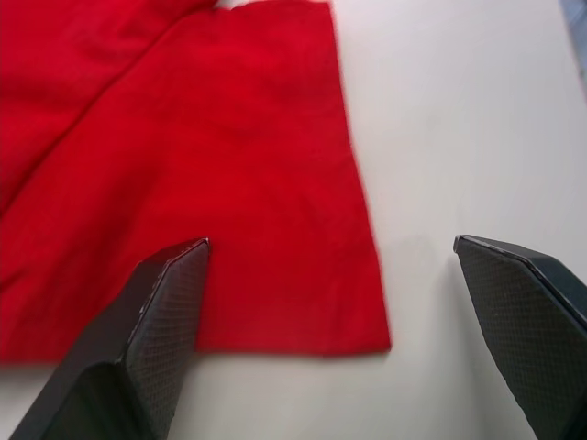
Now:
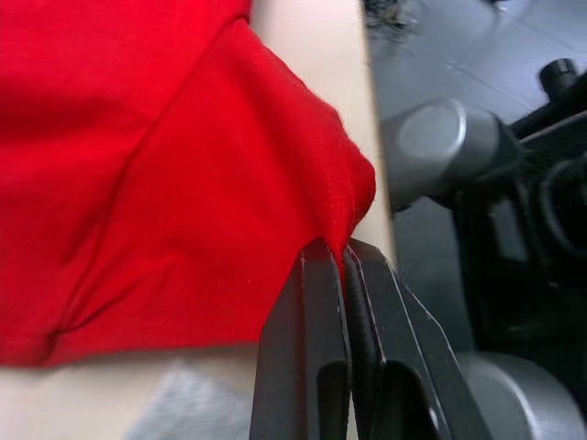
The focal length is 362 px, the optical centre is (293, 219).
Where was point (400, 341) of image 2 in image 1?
on the gripper
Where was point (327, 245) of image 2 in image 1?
on the gripper
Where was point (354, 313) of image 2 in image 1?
on the gripper
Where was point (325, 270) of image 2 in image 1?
on the gripper
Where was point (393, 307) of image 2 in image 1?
on the gripper
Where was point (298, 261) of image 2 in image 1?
on the gripper
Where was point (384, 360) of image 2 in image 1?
on the gripper
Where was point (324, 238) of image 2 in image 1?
on the gripper
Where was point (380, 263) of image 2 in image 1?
on the gripper
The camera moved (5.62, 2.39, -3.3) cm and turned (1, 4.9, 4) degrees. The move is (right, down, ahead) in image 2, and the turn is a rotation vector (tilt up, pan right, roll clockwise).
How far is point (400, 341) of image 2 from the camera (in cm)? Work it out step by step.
Same point in image 1: it moves with the camera, so can't triangulate
Depth by eye ≈ 5.9 cm
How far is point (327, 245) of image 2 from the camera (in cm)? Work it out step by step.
Same point in image 1: it moves with the camera, so can't triangulate
Depth by eye ≈ 8.1 cm
